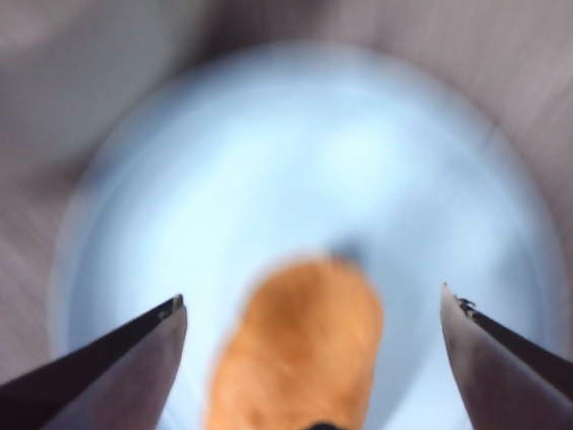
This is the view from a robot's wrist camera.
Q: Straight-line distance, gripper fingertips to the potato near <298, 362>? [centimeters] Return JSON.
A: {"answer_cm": 2.9}
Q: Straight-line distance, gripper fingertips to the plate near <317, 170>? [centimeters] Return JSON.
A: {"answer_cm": 9.1}
